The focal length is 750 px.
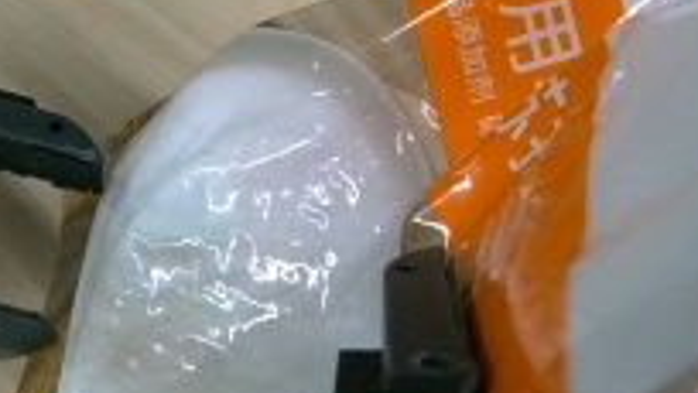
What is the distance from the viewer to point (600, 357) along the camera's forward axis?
7.3cm

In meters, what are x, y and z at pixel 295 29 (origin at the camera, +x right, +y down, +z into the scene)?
(-0.010, -0.033, 0.151)

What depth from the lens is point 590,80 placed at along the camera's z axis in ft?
0.346

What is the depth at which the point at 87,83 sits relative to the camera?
0.221 meters

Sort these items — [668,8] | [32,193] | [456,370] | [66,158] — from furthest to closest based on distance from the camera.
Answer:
[32,193] → [66,158] → [668,8] → [456,370]

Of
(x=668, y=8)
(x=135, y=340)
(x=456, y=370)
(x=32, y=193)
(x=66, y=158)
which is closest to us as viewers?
(x=456, y=370)

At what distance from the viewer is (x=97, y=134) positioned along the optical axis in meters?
0.211

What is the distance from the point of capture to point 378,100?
139mm

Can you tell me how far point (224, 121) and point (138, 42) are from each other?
0.084 metres

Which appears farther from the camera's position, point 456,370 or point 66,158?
point 66,158

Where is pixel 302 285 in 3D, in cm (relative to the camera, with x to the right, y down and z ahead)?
(-0.8, 1.5, 12.8)

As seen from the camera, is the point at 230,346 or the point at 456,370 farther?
the point at 230,346

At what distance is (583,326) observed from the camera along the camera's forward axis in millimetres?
75

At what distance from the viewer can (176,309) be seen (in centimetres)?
13.3

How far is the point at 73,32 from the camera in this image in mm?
232

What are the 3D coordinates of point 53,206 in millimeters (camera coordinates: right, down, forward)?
(-81, 3, 208)

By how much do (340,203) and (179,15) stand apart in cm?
10.7

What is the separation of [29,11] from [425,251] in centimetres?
19.2

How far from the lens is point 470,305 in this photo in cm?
8.8

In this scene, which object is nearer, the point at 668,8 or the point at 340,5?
the point at 668,8

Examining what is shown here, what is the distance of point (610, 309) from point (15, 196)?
18.6 centimetres

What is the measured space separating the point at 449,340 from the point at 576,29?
0.254ft
